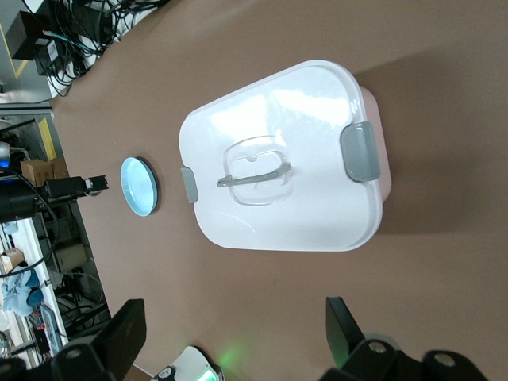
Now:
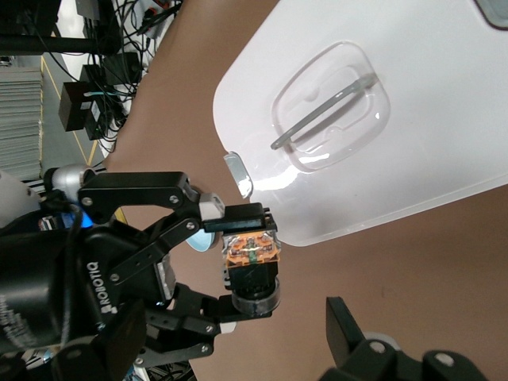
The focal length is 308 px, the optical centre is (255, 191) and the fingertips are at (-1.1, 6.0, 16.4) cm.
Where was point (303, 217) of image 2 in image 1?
[228, 230]
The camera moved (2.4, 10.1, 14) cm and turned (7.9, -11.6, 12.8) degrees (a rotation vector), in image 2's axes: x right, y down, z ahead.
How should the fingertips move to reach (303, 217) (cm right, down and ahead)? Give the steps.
In image 1: (228, 230)
Lens distortion: small
Without the rotation = (228, 230) rotated by (-7.9, 11.6, -12.8) degrees = (305, 272)
Disparity in y = 272 - 217 = 55 px
Pixels from centre = 272 - 191 = 81 px
Depth = (focal length · move down - pixels from centre · move ahead) / disparity = (308 · 10.1 - 81 · 14) / 55 = (3110.8 - 1134) / 55 = 1976.8 / 55 = 35.9 cm
Right of the camera = (x - centre x) · depth / focal length = (303 - 255) · 35.9 / 308 = 5.6 cm
Down from the camera = (y - centre y) · depth / focal length = (217 - 191) · 35.9 / 308 = 3.0 cm
Offset = (right, down, depth) - fingertips = (5.6, 3.0, 35.9) - (-1.1, 6.0, 16.4) = (6.7, -3.0, 19.5) cm
Between the fingers? no
